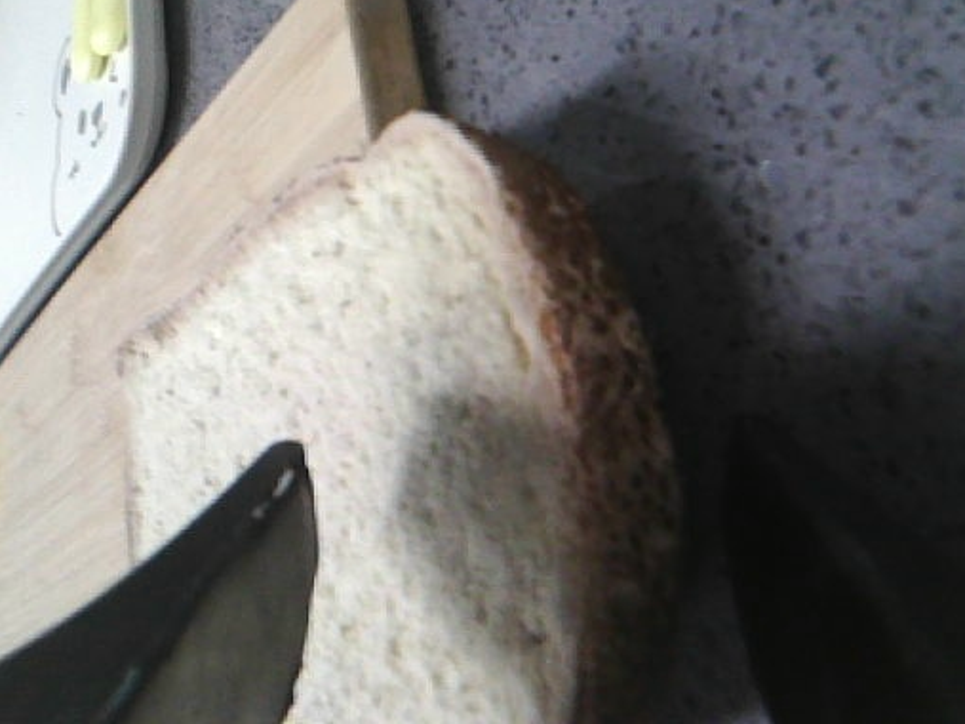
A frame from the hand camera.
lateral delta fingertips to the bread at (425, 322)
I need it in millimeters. 15 millimeters left
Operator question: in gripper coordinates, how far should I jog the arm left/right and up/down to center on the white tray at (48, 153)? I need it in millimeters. 203 millimeters left, 34 millimeters down
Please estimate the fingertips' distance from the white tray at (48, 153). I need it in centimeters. 35.8 centimeters
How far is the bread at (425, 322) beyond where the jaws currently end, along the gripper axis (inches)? 0.9 inches
